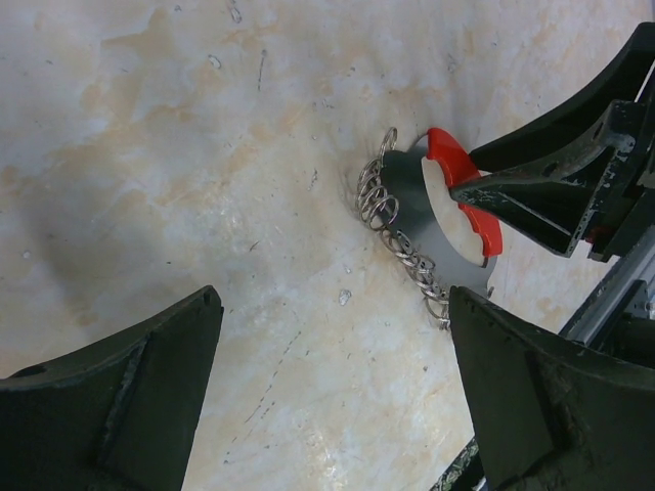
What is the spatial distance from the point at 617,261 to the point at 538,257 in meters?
0.209

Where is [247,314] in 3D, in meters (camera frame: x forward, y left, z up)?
(0.183, 0.039, -0.031)

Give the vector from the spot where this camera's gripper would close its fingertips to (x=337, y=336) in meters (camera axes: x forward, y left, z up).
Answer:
(0.067, -0.001, -0.029)

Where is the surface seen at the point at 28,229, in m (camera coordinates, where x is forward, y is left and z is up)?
(0.132, 0.101, 0.006)

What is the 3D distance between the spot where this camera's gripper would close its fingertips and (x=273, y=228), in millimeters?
56

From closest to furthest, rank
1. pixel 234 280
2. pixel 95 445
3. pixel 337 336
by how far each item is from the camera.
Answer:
pixel 95 445
pixel 234 280
pixel 337 336

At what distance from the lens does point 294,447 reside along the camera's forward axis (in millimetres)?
203

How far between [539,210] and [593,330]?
30.1 centimetres

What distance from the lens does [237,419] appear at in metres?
0.183

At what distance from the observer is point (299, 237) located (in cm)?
19.8

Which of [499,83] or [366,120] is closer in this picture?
[366,120]

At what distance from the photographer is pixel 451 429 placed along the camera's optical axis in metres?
0.287

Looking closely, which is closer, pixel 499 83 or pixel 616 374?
pixel 616 374

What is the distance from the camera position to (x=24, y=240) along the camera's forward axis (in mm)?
131

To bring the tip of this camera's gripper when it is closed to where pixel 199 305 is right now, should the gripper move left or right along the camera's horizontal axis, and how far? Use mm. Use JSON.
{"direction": "left", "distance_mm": 42}

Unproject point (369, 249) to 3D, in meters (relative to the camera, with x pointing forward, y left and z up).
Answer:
(0.227, -0.021, -0.002)

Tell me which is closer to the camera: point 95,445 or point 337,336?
point 95,445

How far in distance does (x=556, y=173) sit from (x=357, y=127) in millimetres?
102

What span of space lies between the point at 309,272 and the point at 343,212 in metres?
0.038

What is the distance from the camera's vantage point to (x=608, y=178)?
6.77 inches

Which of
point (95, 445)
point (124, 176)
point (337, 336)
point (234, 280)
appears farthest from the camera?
point (337, 336)

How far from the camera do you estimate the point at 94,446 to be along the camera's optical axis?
0.235 feet

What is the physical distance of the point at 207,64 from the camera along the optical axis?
16.5cm

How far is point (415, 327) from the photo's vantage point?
0.255 metres

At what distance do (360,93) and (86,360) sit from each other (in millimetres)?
186

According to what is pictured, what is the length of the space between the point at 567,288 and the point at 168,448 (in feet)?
1.325

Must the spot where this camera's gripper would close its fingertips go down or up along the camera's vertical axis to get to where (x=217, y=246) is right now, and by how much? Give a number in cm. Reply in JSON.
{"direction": "up", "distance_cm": 1.9}
